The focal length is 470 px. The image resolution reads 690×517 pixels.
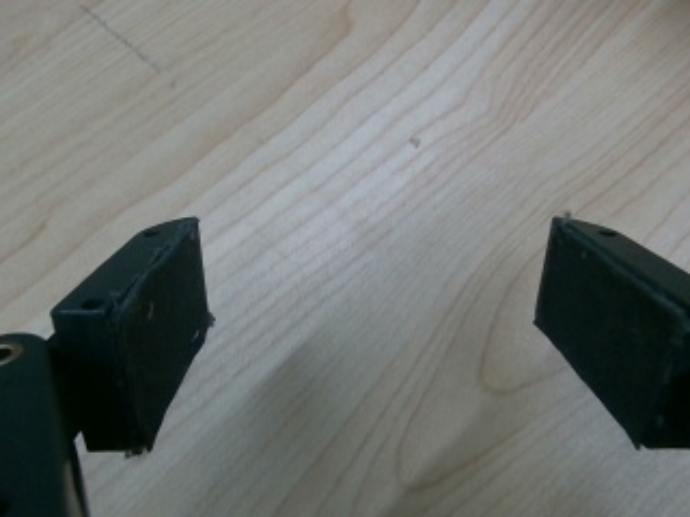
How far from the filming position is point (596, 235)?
0.09 metres

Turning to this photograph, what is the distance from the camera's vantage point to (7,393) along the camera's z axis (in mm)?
60

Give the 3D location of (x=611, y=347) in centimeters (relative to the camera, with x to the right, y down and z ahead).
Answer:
(4.7, 1.6, 8.2)

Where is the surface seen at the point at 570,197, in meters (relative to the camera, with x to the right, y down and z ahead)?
(0.065, -0.018, 0.136)

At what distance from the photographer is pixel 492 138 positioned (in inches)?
5.85

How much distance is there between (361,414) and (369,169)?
7.5cm

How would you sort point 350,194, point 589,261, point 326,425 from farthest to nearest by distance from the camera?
1. point 350,194
2. point 326,425
3. point 589,261

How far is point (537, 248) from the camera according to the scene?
0.13m

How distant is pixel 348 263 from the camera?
0.14 m

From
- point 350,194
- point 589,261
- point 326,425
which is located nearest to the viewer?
point 589,261

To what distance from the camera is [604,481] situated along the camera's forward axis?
4.08 inches

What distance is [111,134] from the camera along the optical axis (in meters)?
0.17

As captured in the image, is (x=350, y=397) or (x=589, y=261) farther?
(x=350, y=397)

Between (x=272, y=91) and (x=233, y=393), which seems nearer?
(x=233, y=393)

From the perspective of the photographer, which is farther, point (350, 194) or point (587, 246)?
point (350, 194)

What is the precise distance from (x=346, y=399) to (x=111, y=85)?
151 millimetres

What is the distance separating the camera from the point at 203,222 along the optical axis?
14.7cm

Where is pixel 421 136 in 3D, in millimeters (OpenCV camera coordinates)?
(25, -40, 152)

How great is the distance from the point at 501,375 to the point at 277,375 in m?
0.06

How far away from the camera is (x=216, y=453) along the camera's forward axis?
0.377 ft

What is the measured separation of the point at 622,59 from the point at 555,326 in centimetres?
11.0

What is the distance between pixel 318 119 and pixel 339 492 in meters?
0.12

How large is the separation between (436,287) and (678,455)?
6.6cm
